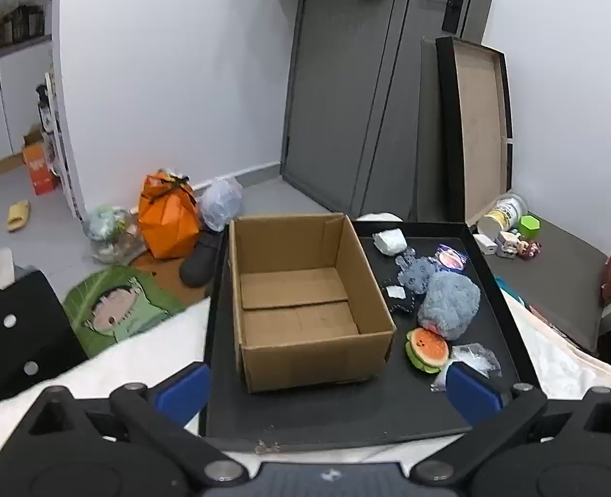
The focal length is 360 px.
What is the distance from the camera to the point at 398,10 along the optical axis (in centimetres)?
96.9

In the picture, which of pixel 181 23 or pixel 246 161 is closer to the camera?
pixel 181 23

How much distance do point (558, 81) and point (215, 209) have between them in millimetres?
1166

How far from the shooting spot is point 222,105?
133.3cm

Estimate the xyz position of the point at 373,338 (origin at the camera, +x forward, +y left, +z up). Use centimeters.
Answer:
(33.7, -6.5, -8.6)

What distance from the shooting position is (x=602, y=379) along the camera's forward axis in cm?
37.9

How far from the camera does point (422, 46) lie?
0.57 meters

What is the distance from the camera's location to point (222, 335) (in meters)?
0.43

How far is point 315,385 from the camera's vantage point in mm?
395

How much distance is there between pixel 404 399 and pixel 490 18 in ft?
3.25

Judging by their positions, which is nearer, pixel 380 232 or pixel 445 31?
pixel 380 232

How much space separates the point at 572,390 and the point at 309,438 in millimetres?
389

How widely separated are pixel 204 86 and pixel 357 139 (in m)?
0.62

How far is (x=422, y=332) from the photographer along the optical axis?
42.9cm

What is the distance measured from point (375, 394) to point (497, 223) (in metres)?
0.51

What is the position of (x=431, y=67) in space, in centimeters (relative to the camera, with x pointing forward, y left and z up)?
(59.1, -23.0, 34.7)

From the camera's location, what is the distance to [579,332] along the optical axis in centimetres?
50.4

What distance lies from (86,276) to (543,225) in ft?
4.77

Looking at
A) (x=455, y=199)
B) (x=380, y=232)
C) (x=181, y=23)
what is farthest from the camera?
(x=181, y=23)

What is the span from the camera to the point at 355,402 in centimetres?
38.3

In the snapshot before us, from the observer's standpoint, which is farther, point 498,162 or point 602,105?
point 498,162

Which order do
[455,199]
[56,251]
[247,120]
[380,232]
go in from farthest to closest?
[247,120] > [56,251] > [455,199] > [380,232]

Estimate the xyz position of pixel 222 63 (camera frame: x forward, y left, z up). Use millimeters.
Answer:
(1221, 321, 702)
